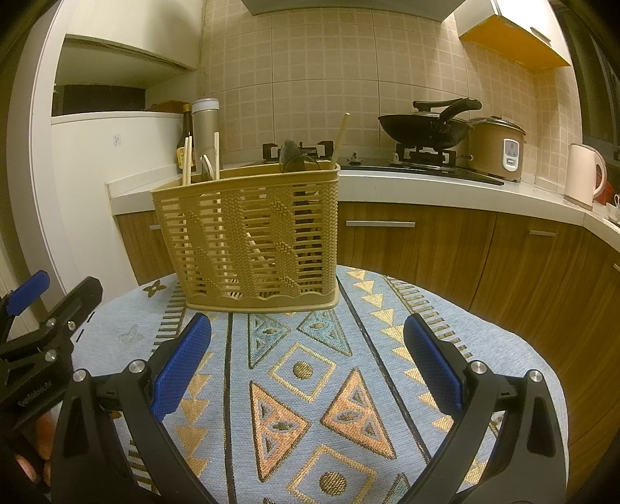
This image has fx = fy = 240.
Q: Estimate the distance from the camera to the round table seen at (484, 333). [centimeters] Number only. Not visible? Then just say not visible.
A: 19
Q: Where in the image can you see a tan slotted utensil caddy? Not visible? Then just say not visible.
A: (248, 236)
Q: The surface at (411, 169) to the surface at (355, 146), how far? [centimeters] Number only.
A: 52
